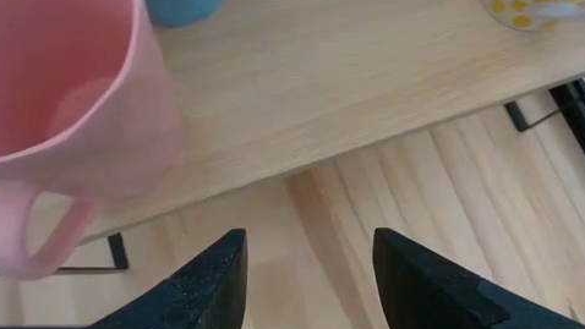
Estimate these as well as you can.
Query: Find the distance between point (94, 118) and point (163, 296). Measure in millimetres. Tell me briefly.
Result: The estimated distance from point (163, 296) to point (94, 118) is 70 millimeters.
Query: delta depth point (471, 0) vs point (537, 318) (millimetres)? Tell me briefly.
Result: Compared with point (537, 318), point (471, 0) is farther from the lens by 192 millimeters.
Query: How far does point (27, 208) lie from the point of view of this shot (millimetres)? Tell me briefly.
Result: The distance from the camera to point (27, 208) is 122 millimeters.
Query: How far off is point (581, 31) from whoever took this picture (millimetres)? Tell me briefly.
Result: Seen from the camera, point (581, 31) lies at a depth of 249 millimeters.
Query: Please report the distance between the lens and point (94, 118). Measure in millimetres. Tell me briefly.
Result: The z-distance from the camera to point (94, 118) is 114 millimeters.
